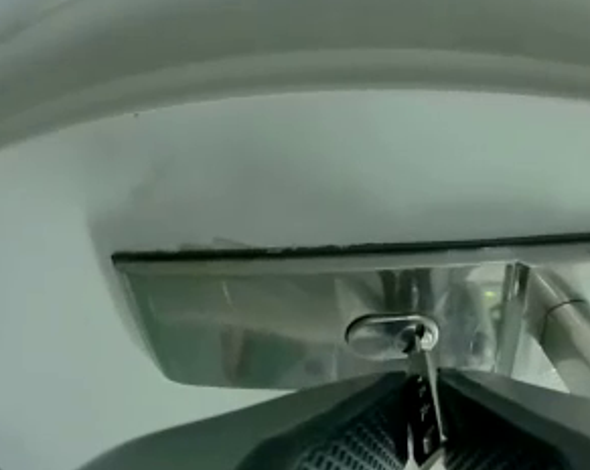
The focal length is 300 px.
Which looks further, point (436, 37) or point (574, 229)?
point (436, 37)

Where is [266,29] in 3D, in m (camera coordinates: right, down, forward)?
(-0.020, -0.099, 0.139)

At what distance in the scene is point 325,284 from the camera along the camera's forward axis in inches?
4.78

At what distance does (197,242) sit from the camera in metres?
0.134

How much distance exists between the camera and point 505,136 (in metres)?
0.090

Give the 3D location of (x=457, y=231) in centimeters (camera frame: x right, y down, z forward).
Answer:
(6.1, -0.1, 10.5)

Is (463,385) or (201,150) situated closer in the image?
(463,385)

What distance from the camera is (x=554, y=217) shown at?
93mm

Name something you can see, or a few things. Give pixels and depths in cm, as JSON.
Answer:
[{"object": "key", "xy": [420, 416], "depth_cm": 9.4}, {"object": "door", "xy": [376, 152], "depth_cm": 10.5}, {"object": "lock cylinder", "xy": [394, 335], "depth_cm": 12.7}]

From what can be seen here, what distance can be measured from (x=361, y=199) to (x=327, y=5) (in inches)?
4.01

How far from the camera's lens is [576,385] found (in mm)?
80

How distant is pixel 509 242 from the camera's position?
10.0cm

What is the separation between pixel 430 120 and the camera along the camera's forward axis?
9.6 cm

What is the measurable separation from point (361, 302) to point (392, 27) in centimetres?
12.9

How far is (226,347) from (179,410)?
0.094 m

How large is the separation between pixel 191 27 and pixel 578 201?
0.205m

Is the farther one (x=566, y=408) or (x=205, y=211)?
(x=205, y=211)

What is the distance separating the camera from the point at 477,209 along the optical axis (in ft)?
0.331
